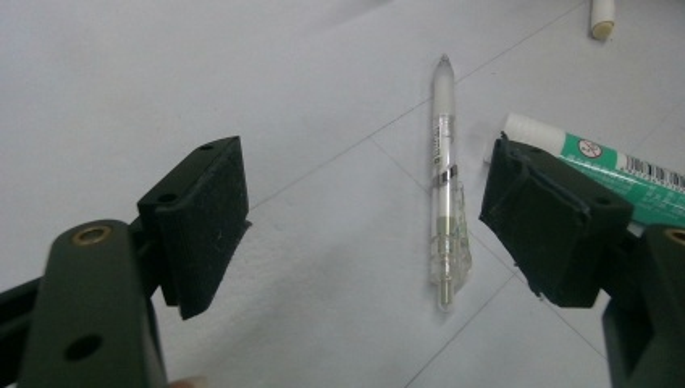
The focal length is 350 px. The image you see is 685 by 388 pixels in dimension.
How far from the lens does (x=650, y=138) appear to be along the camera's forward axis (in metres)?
0.186

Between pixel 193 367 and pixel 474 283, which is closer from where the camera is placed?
pixel 193 367

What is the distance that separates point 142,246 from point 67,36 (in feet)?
0.690

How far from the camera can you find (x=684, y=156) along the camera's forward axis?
0.181 m

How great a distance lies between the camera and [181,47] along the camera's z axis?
208 millimetres

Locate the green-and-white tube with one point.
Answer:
(638,173)

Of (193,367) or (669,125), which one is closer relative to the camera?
(193,367)

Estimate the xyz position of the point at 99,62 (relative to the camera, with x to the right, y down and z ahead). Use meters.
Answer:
(-0.138, -0.075, 0.198)

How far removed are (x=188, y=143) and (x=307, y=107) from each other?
0.207ft

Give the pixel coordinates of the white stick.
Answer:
(603,16)

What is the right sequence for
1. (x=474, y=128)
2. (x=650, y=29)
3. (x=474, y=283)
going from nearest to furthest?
(x=474, y=283) → (x=474, y=128) → (x=650, y=29)

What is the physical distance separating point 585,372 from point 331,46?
0.202 m

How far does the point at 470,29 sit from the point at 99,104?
0.226 m

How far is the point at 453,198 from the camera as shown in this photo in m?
0.161

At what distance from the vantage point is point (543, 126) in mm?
155

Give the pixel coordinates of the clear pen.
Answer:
(446, 194)

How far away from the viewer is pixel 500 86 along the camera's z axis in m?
0.202

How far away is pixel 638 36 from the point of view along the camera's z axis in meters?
0.234

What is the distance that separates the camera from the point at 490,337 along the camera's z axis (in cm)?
13.0

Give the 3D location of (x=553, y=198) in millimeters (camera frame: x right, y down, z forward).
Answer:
(47, 1, 77)
